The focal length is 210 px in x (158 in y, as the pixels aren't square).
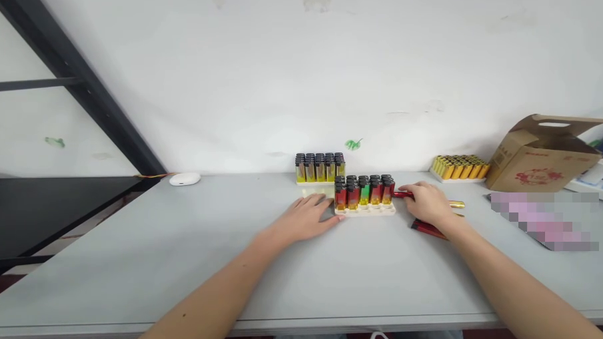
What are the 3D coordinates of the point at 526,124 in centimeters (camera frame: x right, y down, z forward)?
(46.4, -12.6, 36.5)

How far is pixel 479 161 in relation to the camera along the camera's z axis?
44.4 centimetres

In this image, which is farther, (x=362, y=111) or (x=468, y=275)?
(x=362, y=111)

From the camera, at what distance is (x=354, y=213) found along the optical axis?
39.6 cm

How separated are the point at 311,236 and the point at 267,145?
30.6 cm

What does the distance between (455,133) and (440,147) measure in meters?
0.06

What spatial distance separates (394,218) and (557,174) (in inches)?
14.28

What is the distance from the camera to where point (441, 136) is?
0.47m

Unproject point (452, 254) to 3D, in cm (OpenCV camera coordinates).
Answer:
(22.9, 17.1, 28.4)

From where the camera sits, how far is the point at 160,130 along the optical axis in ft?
1.82

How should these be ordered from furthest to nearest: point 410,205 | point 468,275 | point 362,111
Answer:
point 362,111, point 410,205, point 468,275

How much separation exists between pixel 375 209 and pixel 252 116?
36.9cm

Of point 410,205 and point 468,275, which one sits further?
point 410,205

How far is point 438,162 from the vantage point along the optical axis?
48.6 cm

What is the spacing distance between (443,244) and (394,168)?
302 mm

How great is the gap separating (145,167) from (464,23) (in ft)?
2.56

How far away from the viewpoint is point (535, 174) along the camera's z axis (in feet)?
1.20

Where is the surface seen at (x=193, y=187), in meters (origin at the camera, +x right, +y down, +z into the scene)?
(-0.257, 0.059, 0.575)

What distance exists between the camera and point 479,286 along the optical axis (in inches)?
9.14

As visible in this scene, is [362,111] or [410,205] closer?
[410,205]

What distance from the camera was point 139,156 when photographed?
0.58m

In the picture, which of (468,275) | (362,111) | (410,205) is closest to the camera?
(468,275)

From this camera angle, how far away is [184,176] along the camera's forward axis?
0.58m
